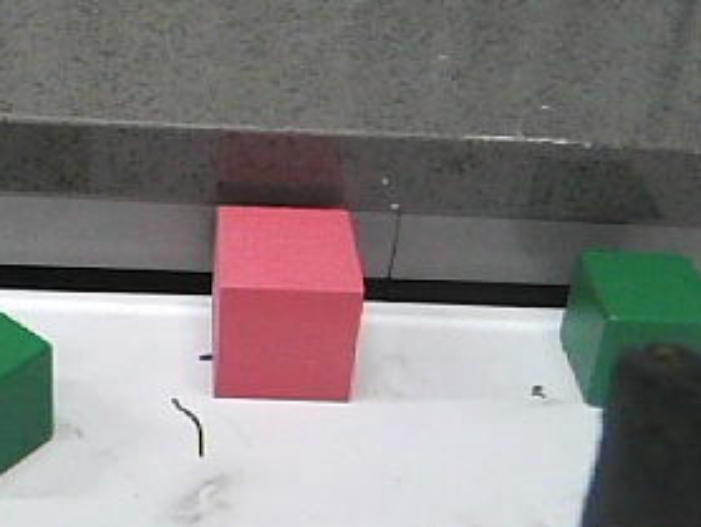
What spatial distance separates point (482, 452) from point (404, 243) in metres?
0.11

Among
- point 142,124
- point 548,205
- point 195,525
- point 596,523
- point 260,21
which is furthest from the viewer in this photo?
point 260,21

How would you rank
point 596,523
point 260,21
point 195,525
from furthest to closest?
point 260,21 > point 195,525 > point 596,523

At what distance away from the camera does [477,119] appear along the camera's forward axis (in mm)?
571

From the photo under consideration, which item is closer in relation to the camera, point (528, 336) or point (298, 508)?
point (298, 508)

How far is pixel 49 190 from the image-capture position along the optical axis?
0.55m

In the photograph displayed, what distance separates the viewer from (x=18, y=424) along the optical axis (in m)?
0.48

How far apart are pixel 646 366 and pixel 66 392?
459 mm

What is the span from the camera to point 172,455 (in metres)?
0.51

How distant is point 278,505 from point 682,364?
41.4 centimetres

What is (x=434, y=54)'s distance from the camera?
61.9cm

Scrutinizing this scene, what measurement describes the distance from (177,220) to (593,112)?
19.8cm

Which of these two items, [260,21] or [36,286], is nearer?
[36,286]

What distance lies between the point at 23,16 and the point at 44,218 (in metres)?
0.12

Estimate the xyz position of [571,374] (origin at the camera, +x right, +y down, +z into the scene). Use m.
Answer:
(0.097, 0.048, 0.582)

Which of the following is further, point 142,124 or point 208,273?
point 208,273

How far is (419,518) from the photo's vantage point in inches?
19.79

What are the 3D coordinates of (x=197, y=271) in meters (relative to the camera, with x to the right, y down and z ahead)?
(-0.073, 0.004, 0.592)

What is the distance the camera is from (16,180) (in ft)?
1.80

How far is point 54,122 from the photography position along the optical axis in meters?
0.53

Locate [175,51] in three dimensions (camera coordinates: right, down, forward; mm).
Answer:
(-85, -103, 593)

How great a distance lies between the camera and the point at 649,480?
98 mm

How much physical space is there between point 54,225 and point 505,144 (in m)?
0.21
